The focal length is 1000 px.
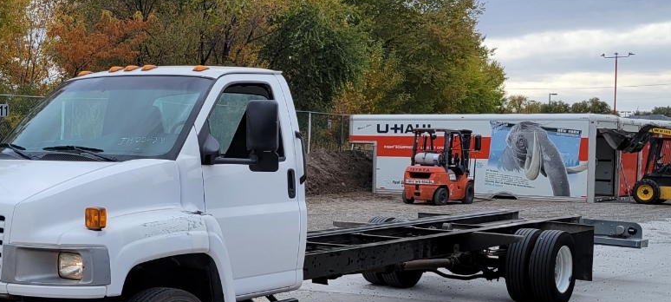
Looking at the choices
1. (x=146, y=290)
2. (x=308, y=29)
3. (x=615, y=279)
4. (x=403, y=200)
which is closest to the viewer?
(x=146, y=290)

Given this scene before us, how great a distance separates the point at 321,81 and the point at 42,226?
36.1 metres

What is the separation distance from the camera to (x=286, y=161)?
22.7ft

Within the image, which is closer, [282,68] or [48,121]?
[48,121]

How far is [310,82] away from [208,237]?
3563 centimetres

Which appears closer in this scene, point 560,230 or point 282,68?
point 560,230

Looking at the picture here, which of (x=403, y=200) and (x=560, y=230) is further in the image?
(x=403, y=200)

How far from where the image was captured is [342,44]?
136 feet

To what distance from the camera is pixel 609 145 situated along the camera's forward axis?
112ft

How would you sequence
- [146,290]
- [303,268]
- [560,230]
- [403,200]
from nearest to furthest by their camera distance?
[146,290]
[303,268]
[560,230]
[403,200]

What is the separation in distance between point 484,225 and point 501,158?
76.4 ft

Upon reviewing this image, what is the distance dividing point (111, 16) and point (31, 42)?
3325 millimetres

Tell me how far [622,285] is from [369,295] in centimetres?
338

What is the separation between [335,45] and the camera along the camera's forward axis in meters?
41.2

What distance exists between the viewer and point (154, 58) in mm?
36126

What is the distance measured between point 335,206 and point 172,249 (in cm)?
2258

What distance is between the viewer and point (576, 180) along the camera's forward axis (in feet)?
109

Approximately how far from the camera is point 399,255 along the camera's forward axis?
909 cm

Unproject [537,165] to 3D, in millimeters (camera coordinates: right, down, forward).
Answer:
(6535, 487, 33586)

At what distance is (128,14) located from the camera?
3737cm

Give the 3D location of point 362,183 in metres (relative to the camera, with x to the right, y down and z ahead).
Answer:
(0.96, 1.18, 36.36)

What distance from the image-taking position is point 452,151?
30.9 meters

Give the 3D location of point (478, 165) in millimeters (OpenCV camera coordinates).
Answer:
(4795, 501, 34658)
